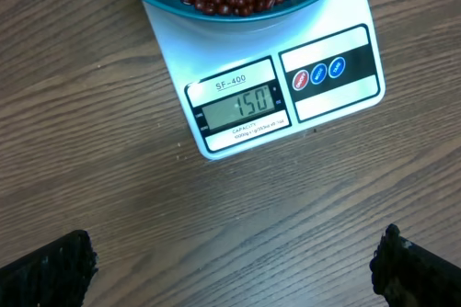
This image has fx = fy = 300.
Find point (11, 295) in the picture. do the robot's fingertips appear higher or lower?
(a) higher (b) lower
a
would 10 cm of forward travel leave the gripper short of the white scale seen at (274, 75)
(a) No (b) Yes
b
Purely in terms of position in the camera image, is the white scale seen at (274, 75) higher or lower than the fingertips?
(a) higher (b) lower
a
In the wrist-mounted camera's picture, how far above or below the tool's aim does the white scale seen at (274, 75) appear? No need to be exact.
Up by 2 cm.
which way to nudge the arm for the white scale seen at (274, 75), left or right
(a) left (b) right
b
